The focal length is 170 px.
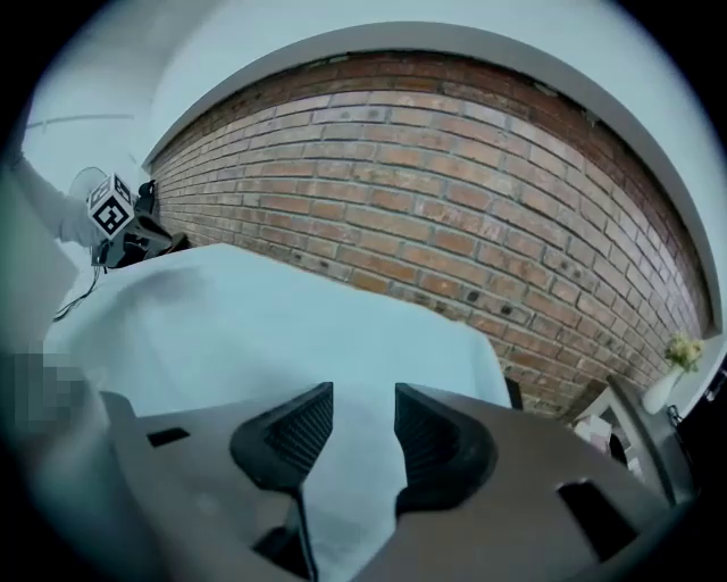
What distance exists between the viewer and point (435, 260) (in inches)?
16.38

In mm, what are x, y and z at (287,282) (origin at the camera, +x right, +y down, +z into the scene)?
(-160, -31, 349)

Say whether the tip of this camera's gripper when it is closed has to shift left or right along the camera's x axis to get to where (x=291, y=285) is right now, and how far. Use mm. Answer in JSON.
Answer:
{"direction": "left", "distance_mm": 141}

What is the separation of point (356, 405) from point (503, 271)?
1.481 ft

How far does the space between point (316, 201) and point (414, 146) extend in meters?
0.309

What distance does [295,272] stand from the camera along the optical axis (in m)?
0.404

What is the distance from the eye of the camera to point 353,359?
0.206 m

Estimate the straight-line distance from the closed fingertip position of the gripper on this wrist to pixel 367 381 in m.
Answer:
0.086

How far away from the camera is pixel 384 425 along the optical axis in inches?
5.38

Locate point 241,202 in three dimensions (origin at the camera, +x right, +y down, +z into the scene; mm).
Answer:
(-500, -389, 571)

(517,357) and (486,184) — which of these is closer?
(486,184)

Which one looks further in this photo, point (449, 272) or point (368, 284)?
point (368, 284)

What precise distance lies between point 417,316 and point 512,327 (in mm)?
331

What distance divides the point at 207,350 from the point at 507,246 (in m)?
0.597

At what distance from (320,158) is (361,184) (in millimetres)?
160

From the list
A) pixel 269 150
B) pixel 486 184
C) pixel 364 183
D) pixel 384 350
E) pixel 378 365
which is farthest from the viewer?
pixel 269 150

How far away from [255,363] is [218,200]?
903 mm

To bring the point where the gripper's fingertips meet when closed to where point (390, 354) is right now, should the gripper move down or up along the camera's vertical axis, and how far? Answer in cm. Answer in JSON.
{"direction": "down", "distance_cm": 2.4}

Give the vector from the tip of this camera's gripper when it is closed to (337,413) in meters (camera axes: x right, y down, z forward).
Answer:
(-0.016, 0.055, 0.035)

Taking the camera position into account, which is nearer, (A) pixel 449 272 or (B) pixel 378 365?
(B) pixel 378 365

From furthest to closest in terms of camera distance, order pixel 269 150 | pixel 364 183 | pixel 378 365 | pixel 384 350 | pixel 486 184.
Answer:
pixel 269 150
pixel 364 183
pixel 486 184
pixel 384 350
pixel 378 365

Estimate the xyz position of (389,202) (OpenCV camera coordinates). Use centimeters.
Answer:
(6.7, -24.1, 40.5)

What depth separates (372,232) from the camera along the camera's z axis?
44.8 cm

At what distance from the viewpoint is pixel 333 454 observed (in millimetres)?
107

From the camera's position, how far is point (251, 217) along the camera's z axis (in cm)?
57.6

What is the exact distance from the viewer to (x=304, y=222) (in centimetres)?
50.6

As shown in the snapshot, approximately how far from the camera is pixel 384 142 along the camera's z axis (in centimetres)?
35.0
